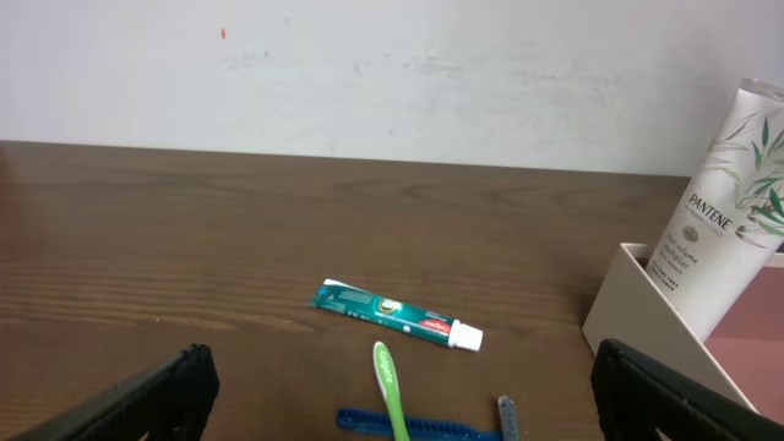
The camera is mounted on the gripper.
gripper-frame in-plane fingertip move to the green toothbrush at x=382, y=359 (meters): left by 0.008, down by 0.137
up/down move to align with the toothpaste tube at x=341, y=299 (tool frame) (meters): down by 0.133
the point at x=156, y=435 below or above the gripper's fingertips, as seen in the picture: below
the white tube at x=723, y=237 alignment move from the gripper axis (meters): right by 0.187, down by 0.034
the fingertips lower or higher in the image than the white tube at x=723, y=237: lower
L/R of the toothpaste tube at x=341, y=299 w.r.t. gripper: left
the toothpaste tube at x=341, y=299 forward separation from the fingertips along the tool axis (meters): 0.201
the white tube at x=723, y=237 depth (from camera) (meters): 0.223
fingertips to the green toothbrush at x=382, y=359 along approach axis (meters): 0.137
